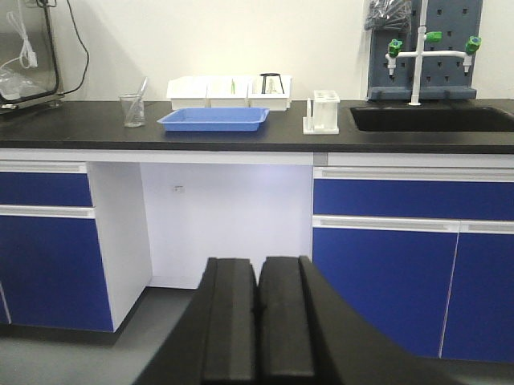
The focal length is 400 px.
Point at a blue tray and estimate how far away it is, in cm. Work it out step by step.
Pixel: (172, 123)
Edge pixels: (161, 119), (265, 119)
Span in the image = 265 - 161 = 104 px
Physical span ≈ 33.0 cm
Distance = focal length · physical span / span in the image = 400 · 33.0 / 104 = 126.9 cm
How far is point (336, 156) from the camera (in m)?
1.062
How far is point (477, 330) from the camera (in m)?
1.174
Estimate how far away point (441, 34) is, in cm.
141.8
